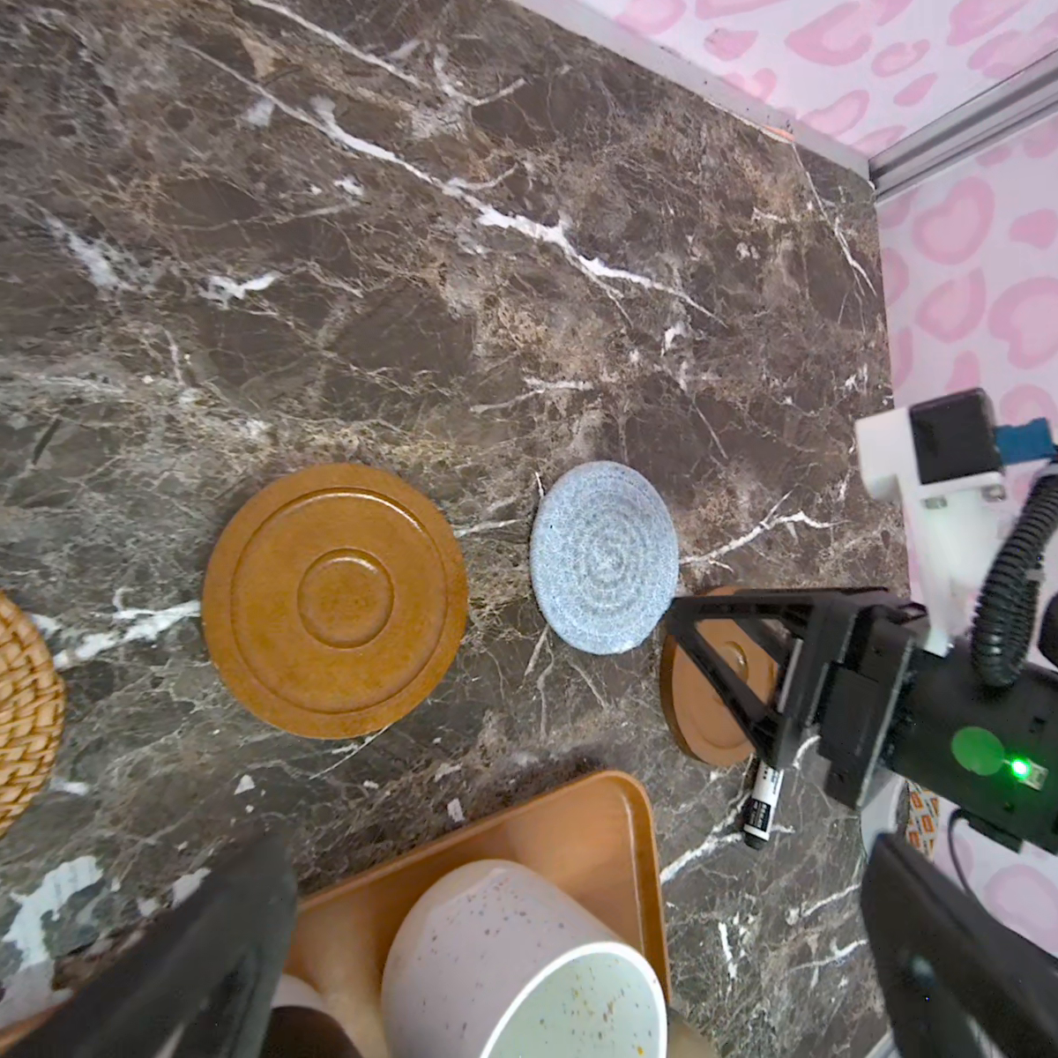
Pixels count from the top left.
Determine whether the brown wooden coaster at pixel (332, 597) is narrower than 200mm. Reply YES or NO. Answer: YES
